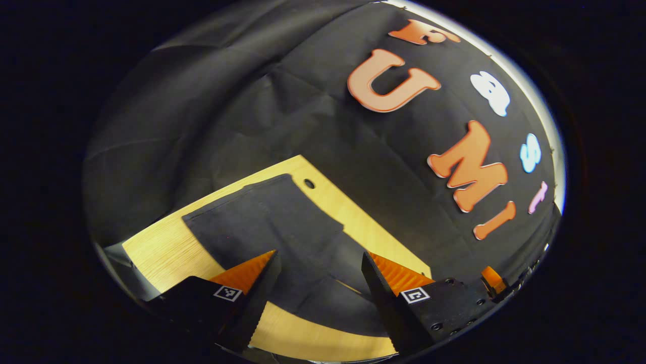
For my depth test, please say which of the point at (430, 135) and the point at (270, 247) is the farther object. Answer: the point at (430, 135)
For my depth test, please say which of the point at (381, 100) and the point at (235, 235) is the farther object. Answer: the point at (381, 100)
For my depth test, please say which of the point at (237, 254) and the point at (287, 139) is the farther object. Answer: the point at (287, 139)
In this picture, how far from the camera is the point at (310, 105)? Use cm. Answer: about 66.6 centimeters
